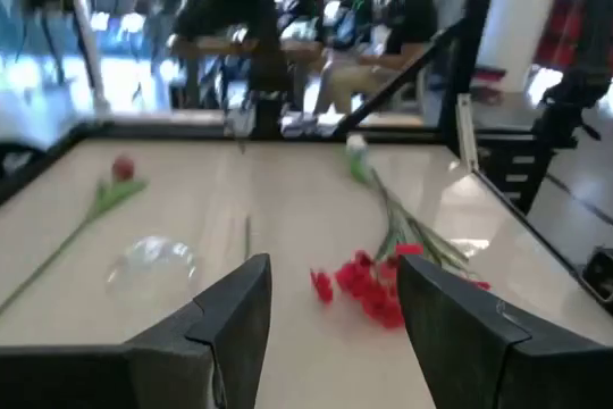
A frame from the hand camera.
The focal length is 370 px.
Input: How far across, left or right, is the stem at (67, 242) from the jaws? (Unit: m)
Output: left 0.293
Input: Forward distance along the approach axis, fingertips to the stem at (67, 242)? (Unit: m) Number only.
Output: 0.304
